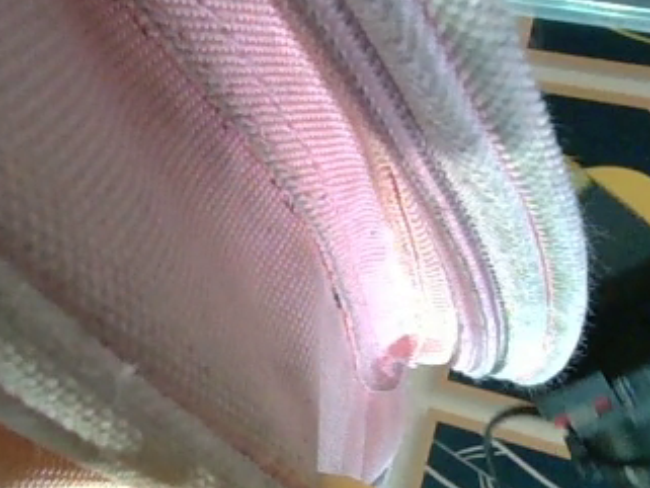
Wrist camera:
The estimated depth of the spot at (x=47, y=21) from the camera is 65 mm.
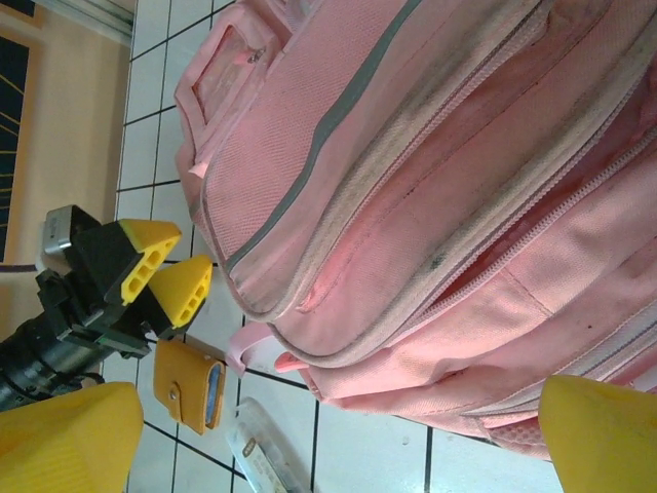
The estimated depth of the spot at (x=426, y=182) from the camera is 159 mm.
